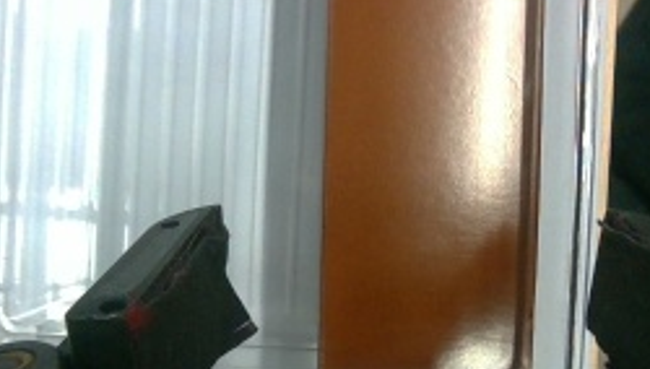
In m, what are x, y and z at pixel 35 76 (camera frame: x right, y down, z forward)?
(-0.093, -0.034, 0.191)

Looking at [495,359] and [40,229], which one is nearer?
[495,359]

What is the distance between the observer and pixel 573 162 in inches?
7.26

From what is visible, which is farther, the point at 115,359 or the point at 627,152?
the point at 627,152

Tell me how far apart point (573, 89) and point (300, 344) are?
0.124 meters

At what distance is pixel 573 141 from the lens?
0.185 meters

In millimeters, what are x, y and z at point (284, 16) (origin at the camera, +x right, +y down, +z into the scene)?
(-13, -54, 190)

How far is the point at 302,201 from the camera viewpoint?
186mm

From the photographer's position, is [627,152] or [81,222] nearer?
[81,222]

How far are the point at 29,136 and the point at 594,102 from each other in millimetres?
186

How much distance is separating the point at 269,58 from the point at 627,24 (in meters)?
0.181

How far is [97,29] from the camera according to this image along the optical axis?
0.629 ft

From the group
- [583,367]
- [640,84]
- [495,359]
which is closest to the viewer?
[495,359]

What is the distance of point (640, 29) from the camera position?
263mm

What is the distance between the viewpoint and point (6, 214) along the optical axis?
18.8 centimetres

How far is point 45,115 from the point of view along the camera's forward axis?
0.190m

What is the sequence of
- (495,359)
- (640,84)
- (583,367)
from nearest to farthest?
(495,359) < (583,367) < (640,84)

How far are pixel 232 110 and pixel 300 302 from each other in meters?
0.067

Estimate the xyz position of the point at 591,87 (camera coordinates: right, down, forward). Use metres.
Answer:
(0.090, -0.033, 0.187)

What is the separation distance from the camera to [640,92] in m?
0.271

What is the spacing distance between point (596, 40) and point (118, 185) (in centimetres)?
16.6

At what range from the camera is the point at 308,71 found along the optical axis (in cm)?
18.8

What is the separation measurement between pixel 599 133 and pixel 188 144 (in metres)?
0.137
